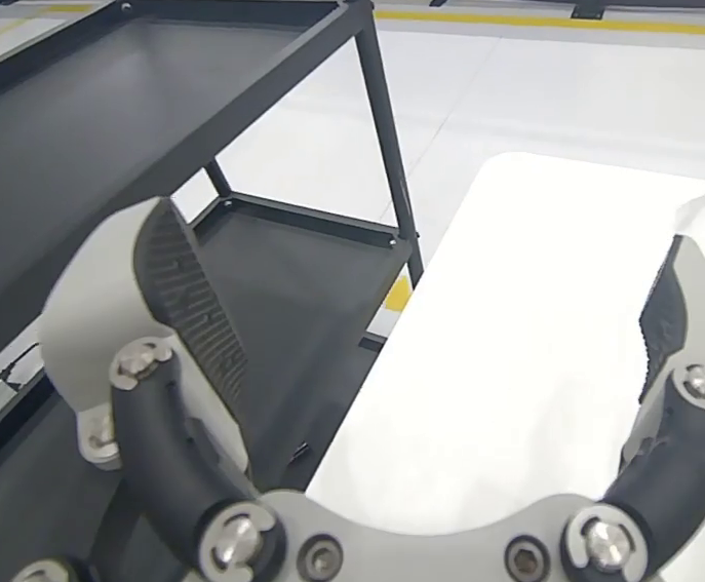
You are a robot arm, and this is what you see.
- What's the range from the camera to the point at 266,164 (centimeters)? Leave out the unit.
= 165.6
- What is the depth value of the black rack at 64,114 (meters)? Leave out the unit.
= 0.456
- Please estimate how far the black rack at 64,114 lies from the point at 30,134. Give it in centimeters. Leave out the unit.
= 3.4
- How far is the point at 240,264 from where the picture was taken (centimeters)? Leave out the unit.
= 78.3
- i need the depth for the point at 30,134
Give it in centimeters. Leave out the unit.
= 44.1
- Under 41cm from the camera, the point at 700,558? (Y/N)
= Y.
